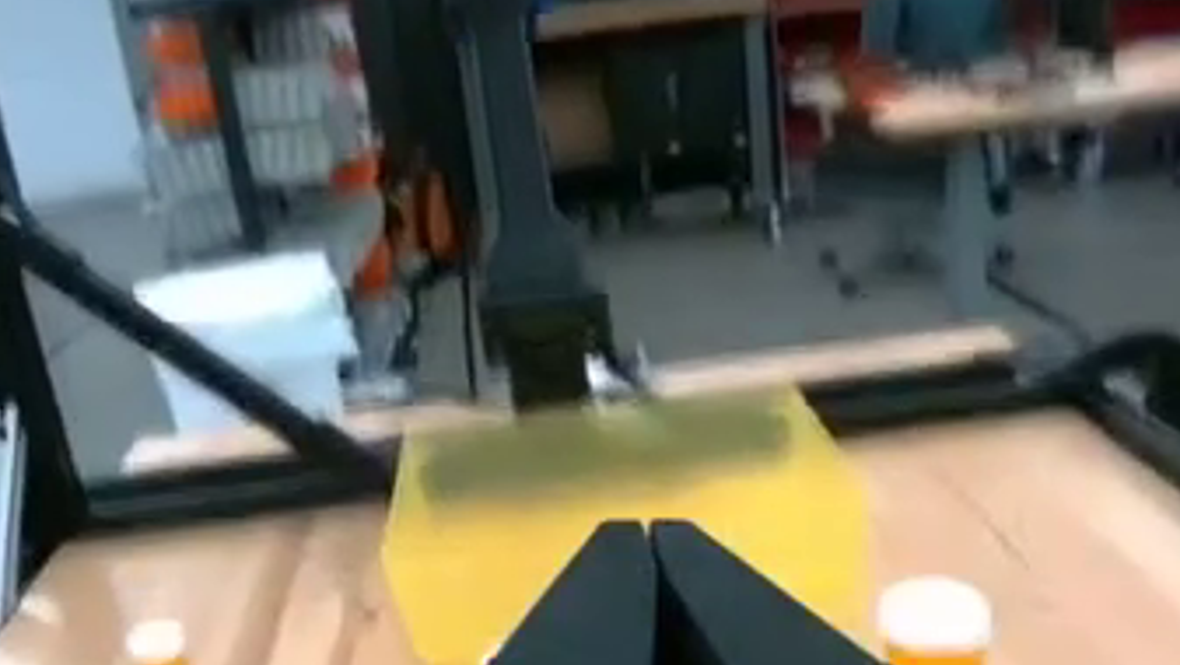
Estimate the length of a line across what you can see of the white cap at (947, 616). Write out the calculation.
Physical size: about 4.5 cm
Edge pixels: (877, 616), (989, 616)
Size in pixels = 989 - 877 = 112 px
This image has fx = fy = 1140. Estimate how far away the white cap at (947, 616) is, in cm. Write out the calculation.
Depth = focal length * physical size / size in pixels = 1140 * 4.5 / 112 = 45.8 cm
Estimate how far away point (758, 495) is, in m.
0.641
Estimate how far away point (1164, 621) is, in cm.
54.9
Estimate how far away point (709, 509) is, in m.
0.630
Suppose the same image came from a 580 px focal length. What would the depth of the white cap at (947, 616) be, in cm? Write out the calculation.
Depth = focal length * physical size / size in pixels = 580 * 4.5 / 112 = 23.3 cm
